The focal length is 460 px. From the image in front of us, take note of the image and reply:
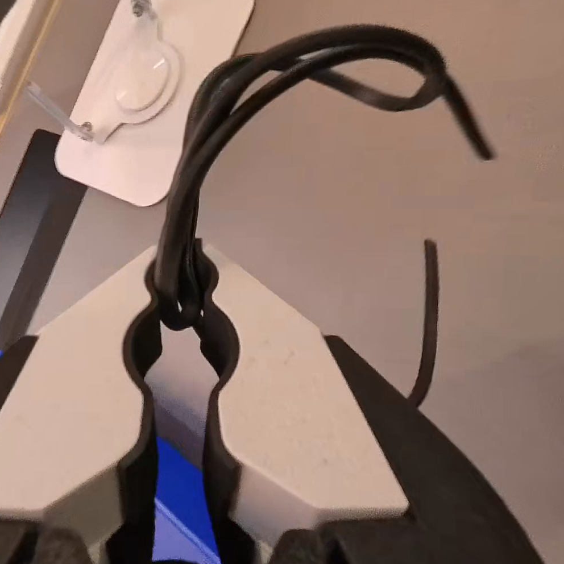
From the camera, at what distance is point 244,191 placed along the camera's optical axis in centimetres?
39.7

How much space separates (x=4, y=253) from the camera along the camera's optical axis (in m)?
0.478

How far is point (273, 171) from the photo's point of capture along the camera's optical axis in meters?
0.393

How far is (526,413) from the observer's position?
312mm

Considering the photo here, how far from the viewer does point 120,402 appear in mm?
75

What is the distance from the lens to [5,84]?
10.67 inches

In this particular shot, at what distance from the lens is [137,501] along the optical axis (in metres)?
0.071

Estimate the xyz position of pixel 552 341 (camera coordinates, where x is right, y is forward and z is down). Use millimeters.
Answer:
(154, 316, 37)

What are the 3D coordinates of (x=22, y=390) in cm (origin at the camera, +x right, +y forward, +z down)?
(-4.7, 7.3, 2.0)

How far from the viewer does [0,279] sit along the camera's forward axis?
0.473 meters

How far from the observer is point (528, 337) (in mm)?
320

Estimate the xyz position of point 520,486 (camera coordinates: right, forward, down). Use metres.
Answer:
(0.134, 0.306, 0.123)
